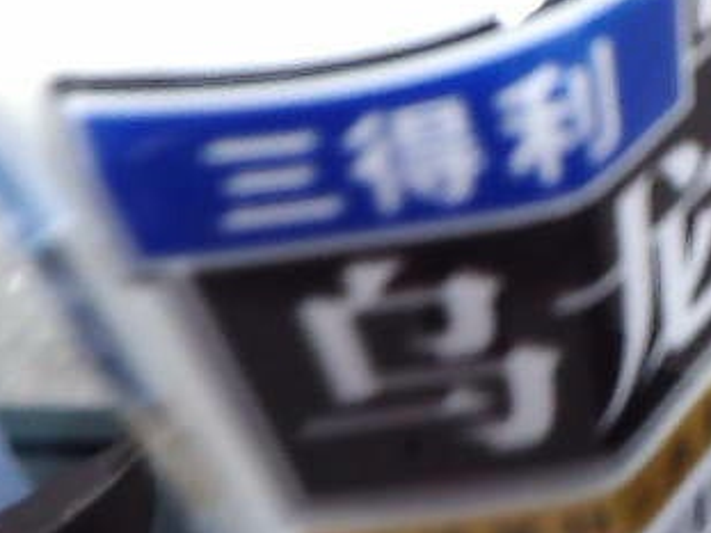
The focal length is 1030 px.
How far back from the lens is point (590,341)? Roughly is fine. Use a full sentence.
The range from the camera to point (590,341) is 7 cm.
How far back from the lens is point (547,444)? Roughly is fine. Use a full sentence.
The range from the camera to point (547,444) is 7 cm.
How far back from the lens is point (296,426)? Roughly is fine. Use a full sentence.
The range from the camera to point (296,426) is 7 cm.
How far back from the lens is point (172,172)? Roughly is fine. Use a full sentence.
The range from the camera to point (172,172) is 6 cm.
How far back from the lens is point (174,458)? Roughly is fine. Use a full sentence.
The range from the camera to point (174,458) is 8 cm.
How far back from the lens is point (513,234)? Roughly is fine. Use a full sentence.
The range from the camera to point (513,234) is 6 cm.
